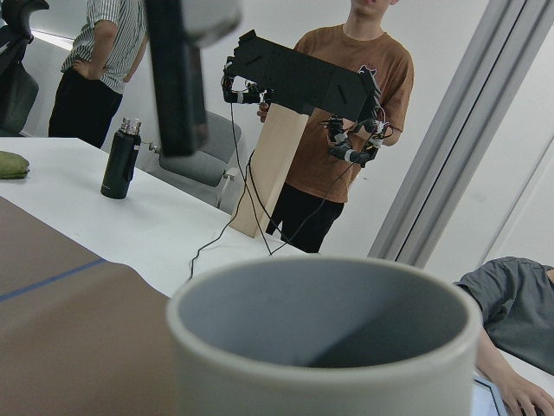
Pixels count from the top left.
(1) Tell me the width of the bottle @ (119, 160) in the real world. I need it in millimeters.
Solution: 69 millimeters
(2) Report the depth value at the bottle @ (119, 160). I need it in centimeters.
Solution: 108.1 centimeters
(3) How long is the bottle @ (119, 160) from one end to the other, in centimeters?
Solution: 22.7 centimeters
